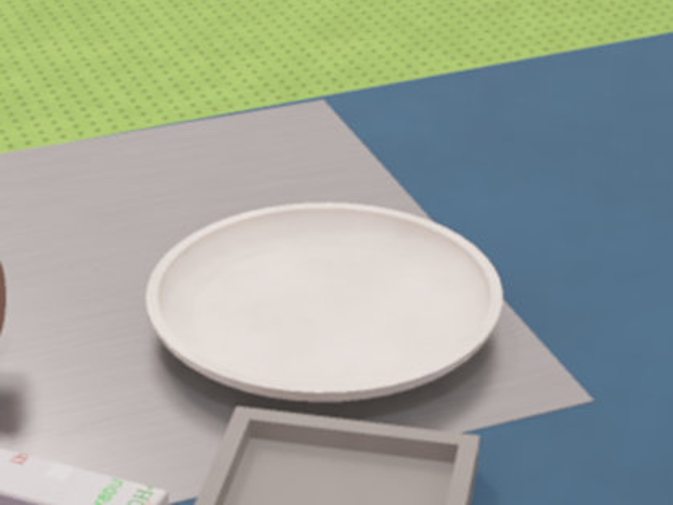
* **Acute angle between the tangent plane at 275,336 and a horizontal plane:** 0 deg
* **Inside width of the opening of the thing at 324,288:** 12.6 cm
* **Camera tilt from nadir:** 60 deg
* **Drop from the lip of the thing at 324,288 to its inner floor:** 1.1 cm
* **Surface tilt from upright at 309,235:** 65 deg
